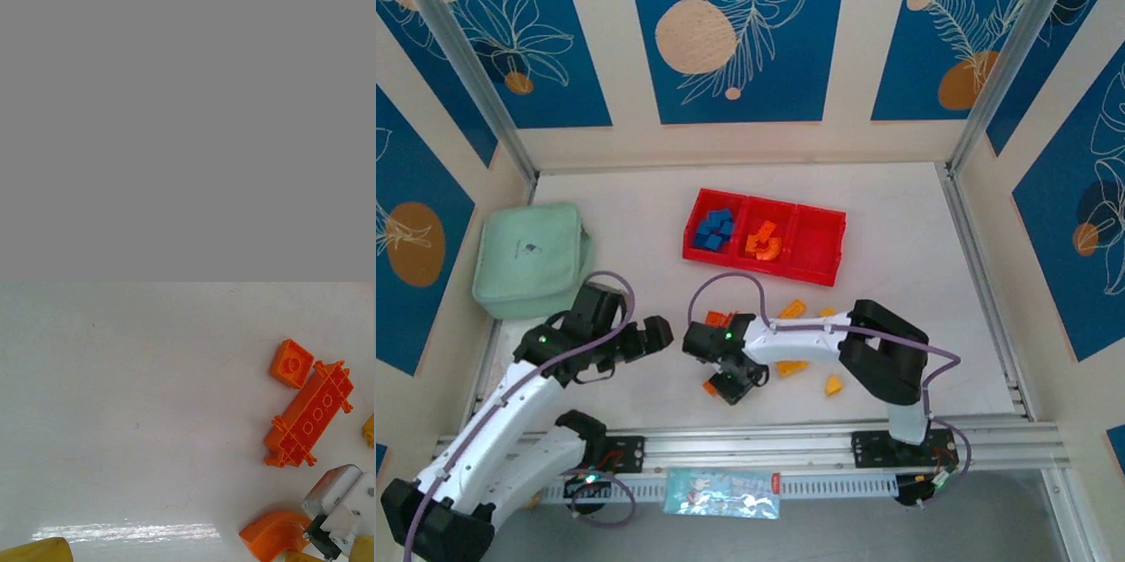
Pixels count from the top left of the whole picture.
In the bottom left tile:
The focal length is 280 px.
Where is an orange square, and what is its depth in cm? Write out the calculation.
Location: (290, 363)
Edge pixels: (282, 383), (301, 346)
Size in pixels = sqrt((301 - 282)^2 + (383 - 346)^2) = 42 px
True size ≈ 3.5 cm
Distance = focal length * true size / size in pixels = 280 * 3.5 / 42 = 23.3 cm
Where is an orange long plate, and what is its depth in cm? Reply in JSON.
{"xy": [311, 414], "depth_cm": 24.0}
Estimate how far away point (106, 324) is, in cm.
18.5
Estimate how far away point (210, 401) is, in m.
0.22
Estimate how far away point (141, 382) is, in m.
0.20
